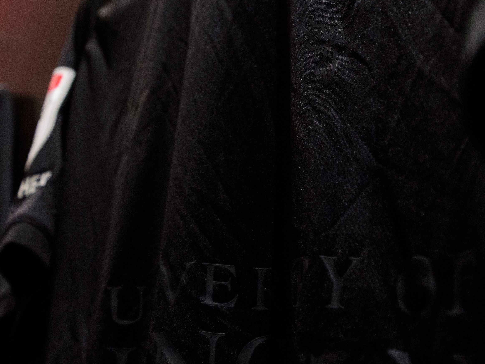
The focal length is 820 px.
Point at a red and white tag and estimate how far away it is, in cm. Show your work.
Location: (50, 108)
Edge pixels: (26, 170), (67, 66)
Size in the image = √((67 − 26)² + (170 − 66)²) = 112 px
Actual size ≈ 7.5 cm
Depth = focal length × actual size / size in the image = 820 × 7.5 / 112 = 54.9 cm
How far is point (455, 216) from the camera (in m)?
0.365
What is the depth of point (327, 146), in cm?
40.0
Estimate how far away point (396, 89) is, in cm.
38.6
